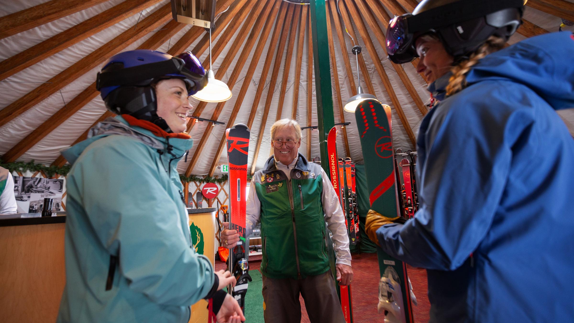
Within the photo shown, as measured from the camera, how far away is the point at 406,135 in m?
6.87

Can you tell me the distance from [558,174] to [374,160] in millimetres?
705

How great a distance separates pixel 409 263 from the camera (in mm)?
700

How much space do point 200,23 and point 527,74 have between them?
303 cm

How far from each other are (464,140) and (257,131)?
6368 millimetres

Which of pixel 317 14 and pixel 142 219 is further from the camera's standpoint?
pixel 317 14

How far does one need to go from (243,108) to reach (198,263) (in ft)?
18.4

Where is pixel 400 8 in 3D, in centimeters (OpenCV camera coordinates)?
(165, -223, 382)

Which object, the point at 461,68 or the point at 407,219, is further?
the point at 407,219

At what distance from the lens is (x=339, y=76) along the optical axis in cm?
560

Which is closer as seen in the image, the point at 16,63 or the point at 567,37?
the point at 567,37

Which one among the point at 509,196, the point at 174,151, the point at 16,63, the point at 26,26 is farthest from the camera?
the point at 16,63

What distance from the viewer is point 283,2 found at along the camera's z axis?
4.14 m

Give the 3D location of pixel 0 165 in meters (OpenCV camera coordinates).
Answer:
(-5.08, 0.07, 4.63)

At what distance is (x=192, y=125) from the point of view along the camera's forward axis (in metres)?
5.67

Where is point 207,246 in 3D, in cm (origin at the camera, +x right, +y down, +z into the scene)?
(-75, 80, 247)

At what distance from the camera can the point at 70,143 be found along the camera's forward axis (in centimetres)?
534

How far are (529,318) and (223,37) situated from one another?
4395mm

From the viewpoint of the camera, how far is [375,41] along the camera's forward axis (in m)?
4.77

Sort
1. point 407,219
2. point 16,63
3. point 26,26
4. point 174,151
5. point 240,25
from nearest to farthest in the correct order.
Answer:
1. point 174,151
2. point 407,219
3. point 26,26
4. point 16,63
5. point 240,25

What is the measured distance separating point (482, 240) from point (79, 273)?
1025 mm

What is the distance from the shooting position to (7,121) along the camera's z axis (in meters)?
3.98

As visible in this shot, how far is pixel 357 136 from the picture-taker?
23.3 feet
